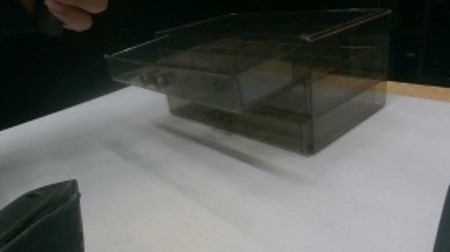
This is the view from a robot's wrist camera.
With the gripper opened to 51 centimetres, will the box fit between the fingers? True or false? Answer: true
Estimate how far from the lens the box is. Answer: From the lens, the box is about 31.5 centimetres away.
